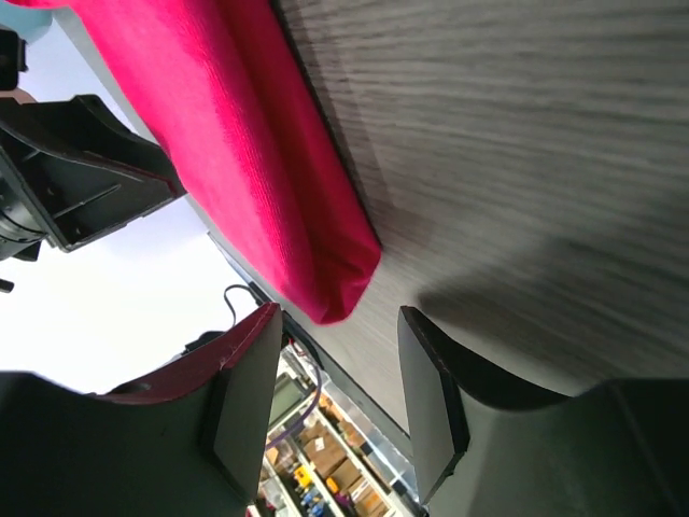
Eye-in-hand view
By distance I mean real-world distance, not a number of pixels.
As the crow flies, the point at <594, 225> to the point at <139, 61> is 16 centimetres.
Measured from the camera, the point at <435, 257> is 12 centimetres away.
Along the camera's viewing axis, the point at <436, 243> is 11 centimetres out.
